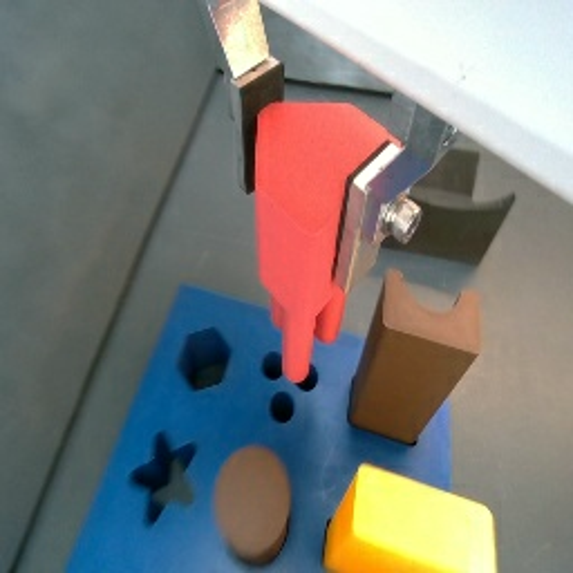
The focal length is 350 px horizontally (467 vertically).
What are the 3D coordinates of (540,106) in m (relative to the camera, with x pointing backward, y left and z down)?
(-0.057, -0.043, -0.022)

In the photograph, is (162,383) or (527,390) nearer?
(162,383)

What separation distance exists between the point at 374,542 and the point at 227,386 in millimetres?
157

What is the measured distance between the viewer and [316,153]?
13.8cm

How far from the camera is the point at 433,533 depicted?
5.15 inches

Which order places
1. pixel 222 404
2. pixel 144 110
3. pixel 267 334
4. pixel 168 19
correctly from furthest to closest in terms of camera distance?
pixel 168 19 > pixel 144 110 > pixel 267 334 > pixel 222 404

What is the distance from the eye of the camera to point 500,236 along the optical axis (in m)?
0.406

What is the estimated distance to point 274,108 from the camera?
0.488ft

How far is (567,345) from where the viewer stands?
341mm

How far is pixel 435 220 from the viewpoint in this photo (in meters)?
0.357

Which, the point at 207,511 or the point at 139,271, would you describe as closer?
the point at 207,511

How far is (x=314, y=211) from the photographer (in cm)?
12.3

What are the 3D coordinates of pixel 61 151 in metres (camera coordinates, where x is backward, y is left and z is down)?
(-0.337, 0.212, -0.101)

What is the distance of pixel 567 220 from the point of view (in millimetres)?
417

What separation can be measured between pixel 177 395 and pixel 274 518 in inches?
4.59

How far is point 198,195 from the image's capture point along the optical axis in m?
0.432

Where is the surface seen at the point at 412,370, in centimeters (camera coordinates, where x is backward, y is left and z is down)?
(-19.1, -7.3, 3.3)

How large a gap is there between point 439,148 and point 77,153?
0.360m

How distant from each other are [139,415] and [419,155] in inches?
9.21

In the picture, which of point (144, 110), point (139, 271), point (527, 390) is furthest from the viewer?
point (144, 110)

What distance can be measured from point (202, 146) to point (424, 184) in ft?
0.951

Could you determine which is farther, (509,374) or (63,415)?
(509,374)

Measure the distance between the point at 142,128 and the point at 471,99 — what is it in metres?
0.421
